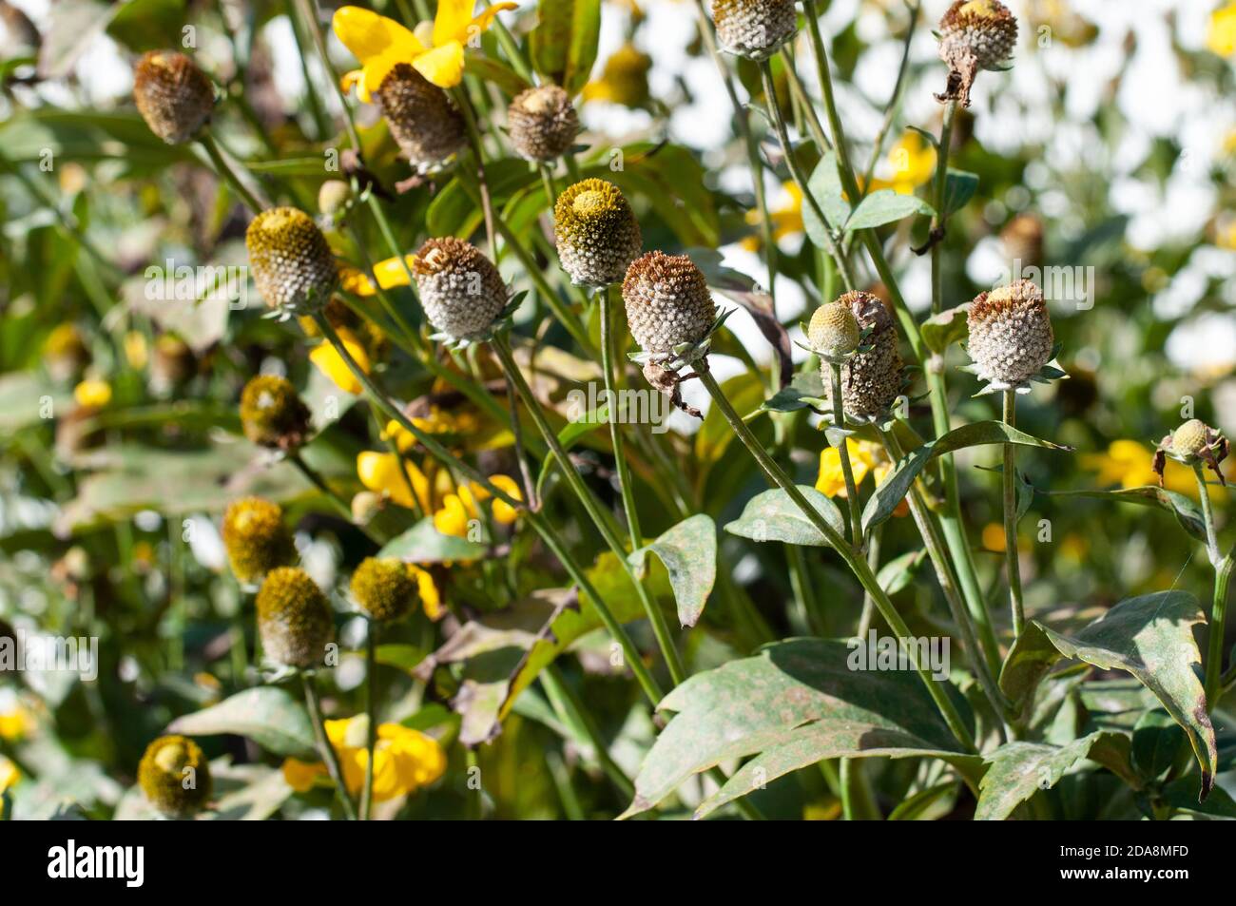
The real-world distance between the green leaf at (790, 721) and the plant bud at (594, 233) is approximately 10 centimetres.
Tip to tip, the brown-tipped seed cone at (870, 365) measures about 2 centimetres.
